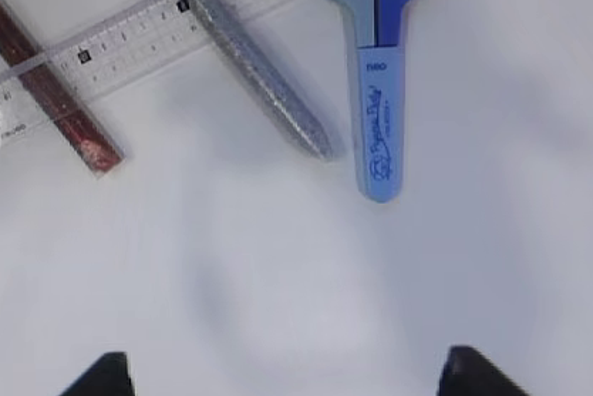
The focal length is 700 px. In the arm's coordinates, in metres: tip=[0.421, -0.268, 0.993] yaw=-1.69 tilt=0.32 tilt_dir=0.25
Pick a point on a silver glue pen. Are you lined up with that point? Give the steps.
Silver glue pen: pixel (283, 106)
Spot straight below the gripper: (326, 218)
Gap right in the image ≈ -0.018 m
Gap up in the image ≈ 0.051 m
Image right, in the arm's axes = (cos(yaw), sin(yaw)) = (cos(-1.69), sin(-1.69)) = (-0.119, -0.993)
Image up, in the arm's axes = (-sin(yaw), cos(yaw)) = (0.993, -0.119)
Move = gap right × image right + gap up × image up = -0.018 × (-0.119, -0.993) + 0.051 × (0.993, -0.119) = (0.053, 0.012) m
Target = tip + move = (0.421, -0.268) + (0.053, 0.012) = (0.474, -0.256) m
Length of the move = √(0.053² + 0.012²) = 0.054 m
Lined up (within 0.02 m)? 0.054 ≥ 0.02, so no
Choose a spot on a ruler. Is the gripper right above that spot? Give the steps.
Ruler: pixel (113, 53)
Spot straight below the gripper: (326, 218)
Gap right in the image ≈ -0.095 m
Gap up in the image ≈ 0.074 m
Image right, in the arm's axes = (cos(yaw), sin(yaw)) = (cos(-1.69), sin(-1.69)) = (-0.119, -0.993)
Image up, in the arm's axes = (-sin(yaw), cos(yaw)) = (0.993, -0.119)
Move = gap right × image right + gap up × image up = -0.095 × (-0.119, -0.993) + 0.074 × (0.993, -0.119) = (0.085, 0.086) m
Target = tip + move = (0.421, -0.268) + (0.085, 0.086) = (0.506, -0.182) m
Length of the move = √(0.085² + 0.086²) = 0.121 m
Lined up (within 0.02 m)? 0.121 ≥ 0.02, so no
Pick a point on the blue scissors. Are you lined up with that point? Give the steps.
Blue scissors: pixel (376, 6)
Spot straight below the gripper: (326, 218)
Gap right in the image ≈ 0.022 m
Gap up in the image ≈ 0.094 m
Image right, in the arm's axes = (cos(yaw), sin(yaw)) = (cos(-1.69), sin(-1.69)) = (-0.119, -0.993)
Image up, in the arm's axes = (-sin(yaw), cos(yaw)) = (0.993, -0.119)
Move = gap right × image right + gap up × image up = 0.022 × (-0.119, -0.993) + 0.094 × (0.993, -0.119) = (0.091, -0.033) m
Target = tip + move = (0.421, -0.268) + (0.091, -0.033) = (0.512, -0.301) m
Length of the move = √(0.091² + (-0.033)²) = 0.097 m
Lined up (within 0.02 m)? 0.097 ≥ 0.02, so no
